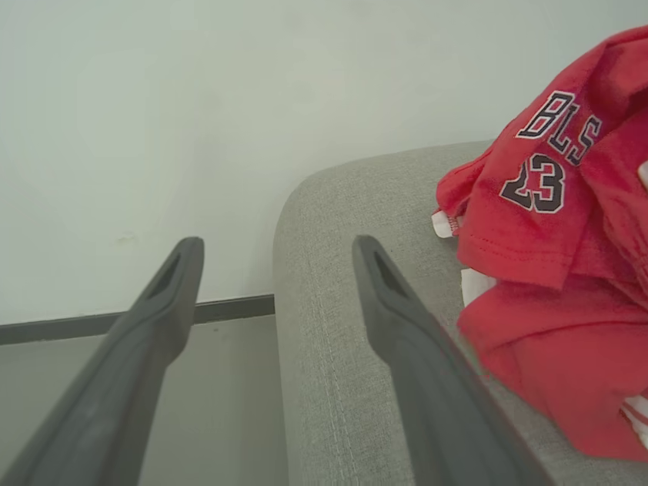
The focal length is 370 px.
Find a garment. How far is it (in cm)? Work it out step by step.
Pixel: (616, 207)
Opposite edges: (609, 38), (609, 456)
Size in pixels = 456 - 38 = 418 px
True size: about 18.7 cm
Depth = focal length * true size / size in pixels = 370 * 18.7 / 418 = 16.6 cm
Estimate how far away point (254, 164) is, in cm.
53.2
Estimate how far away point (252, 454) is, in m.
0.523
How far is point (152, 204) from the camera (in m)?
0.561
